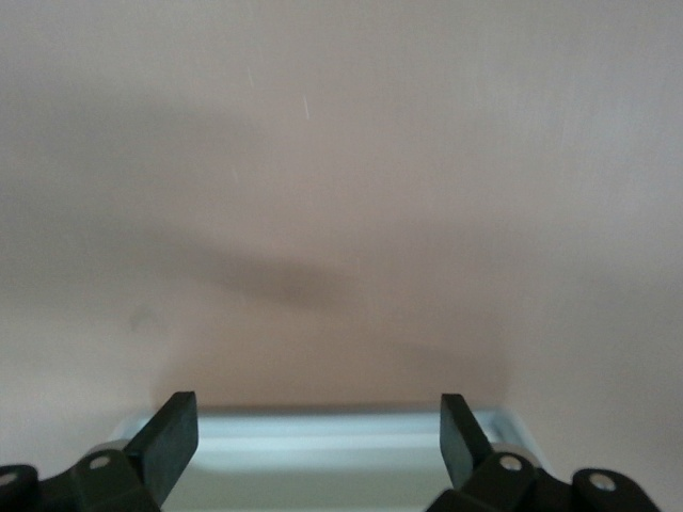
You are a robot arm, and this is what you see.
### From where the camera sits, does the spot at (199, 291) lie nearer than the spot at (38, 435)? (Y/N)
Y

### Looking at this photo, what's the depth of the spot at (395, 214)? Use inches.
10.2

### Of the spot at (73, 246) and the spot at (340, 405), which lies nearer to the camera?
spot at (73, 246)

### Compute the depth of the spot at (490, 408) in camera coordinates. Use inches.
12.1

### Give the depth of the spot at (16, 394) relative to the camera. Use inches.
12.1

